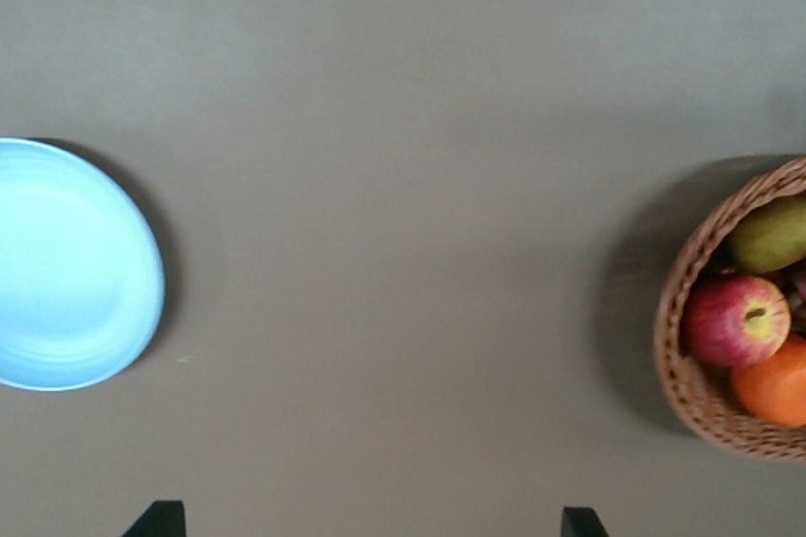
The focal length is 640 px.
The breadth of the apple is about 74 millimeters.
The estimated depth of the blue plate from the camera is 499 millimeters.
